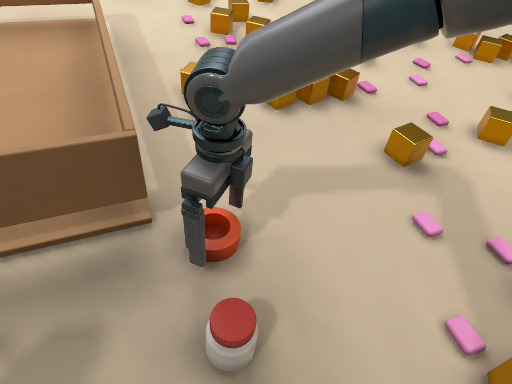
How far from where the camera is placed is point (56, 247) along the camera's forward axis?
23.29 inches

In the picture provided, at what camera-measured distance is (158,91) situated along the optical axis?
3.150 ft

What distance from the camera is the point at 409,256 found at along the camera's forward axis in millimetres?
644

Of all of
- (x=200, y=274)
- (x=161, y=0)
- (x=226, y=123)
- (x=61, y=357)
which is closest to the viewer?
(x=226, y=123)

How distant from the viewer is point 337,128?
91.2 centimetres

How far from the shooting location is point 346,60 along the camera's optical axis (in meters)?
0.34

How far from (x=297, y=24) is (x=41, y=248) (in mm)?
527

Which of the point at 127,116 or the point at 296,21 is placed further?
the point at 127,116

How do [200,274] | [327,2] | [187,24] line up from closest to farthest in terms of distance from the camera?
[327,2], [200,274], [187,24]

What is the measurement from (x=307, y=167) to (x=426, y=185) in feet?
0.86

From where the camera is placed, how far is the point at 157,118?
1.514ft

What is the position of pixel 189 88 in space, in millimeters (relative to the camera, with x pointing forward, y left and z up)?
(390, 72, 113)

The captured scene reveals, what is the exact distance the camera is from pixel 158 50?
3.712 ft

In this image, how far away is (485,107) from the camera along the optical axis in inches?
41.75

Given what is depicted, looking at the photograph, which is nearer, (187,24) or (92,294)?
(92,294)

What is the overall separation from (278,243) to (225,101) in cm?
32.3

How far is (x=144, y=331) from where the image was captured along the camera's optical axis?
0.51 metres

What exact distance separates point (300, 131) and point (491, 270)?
1.615 ft

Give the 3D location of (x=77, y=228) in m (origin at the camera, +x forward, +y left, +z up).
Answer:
(0.604, 0.301, -0.062)

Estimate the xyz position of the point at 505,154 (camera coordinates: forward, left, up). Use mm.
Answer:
(898, -625, 94)

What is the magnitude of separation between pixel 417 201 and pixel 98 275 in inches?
24.54

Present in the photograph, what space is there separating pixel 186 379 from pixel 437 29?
0.49 m
